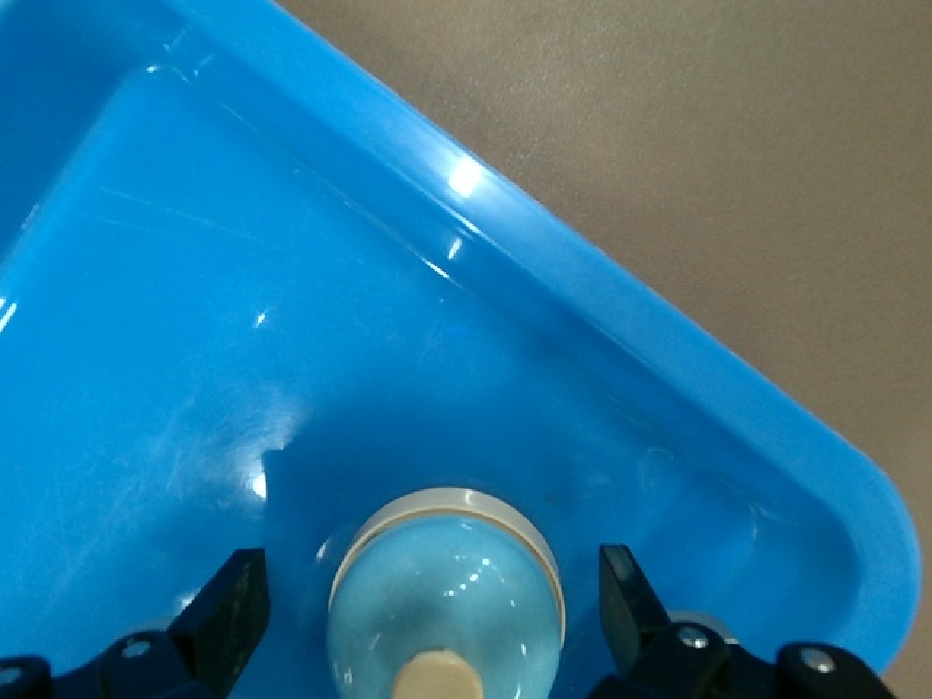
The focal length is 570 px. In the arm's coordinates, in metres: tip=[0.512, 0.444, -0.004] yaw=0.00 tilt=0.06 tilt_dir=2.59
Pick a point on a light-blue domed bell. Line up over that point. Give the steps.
Light-blue domed bell: pixel (443, 600)
Spot straight below the gripper: (431, 556)
Gap right in the picture ≈ 0.006 m
Gap up in the picture ≈ 0.004 m
Picture right, in the arm's axes = (cos(yaw), sin(yaw)) = (cos(0.00), sin(0.00)) = (1.000, 0.000)
Picture up, in the arm's axes = (-sin(yaw), cos(yaw)) = (0.000, 1.000)
Move = gap right · picture right + gap up · picture up = 0.006 · (1.000, 0.000) + 0.004 · (0.000, 1.000) = (0.006, 0.004) m
Target = tip + move = (0.512, 0.444) + (0.006, 0.004) = (0.518, 0.448) m
Length of the move = √(0.006² + 0.004²) = 0.007 m
Lined up before the move (within 0.02 m)? 0.007 < 0.02, so yes
